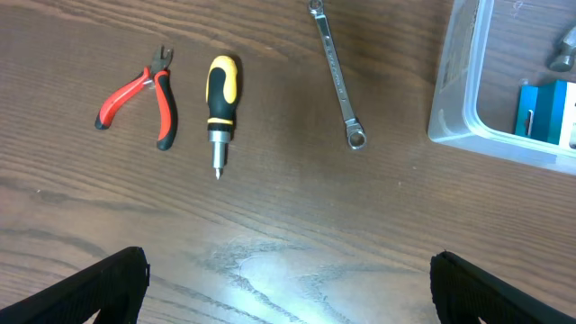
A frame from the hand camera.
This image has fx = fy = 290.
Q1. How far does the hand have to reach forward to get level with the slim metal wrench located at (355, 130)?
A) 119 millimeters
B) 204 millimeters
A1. B

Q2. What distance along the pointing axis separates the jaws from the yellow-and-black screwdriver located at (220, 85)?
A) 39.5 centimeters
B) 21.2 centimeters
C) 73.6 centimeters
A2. B

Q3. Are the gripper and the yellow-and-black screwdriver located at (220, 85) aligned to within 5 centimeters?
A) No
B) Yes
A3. A

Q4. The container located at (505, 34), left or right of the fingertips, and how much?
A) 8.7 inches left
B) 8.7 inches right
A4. B

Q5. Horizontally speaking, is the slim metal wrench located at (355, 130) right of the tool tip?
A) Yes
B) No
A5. A

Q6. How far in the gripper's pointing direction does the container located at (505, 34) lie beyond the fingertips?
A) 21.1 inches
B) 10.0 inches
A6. B

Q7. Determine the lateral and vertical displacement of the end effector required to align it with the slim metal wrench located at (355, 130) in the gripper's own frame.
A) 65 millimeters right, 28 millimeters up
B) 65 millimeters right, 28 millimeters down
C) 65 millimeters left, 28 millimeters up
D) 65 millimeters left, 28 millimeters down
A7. B

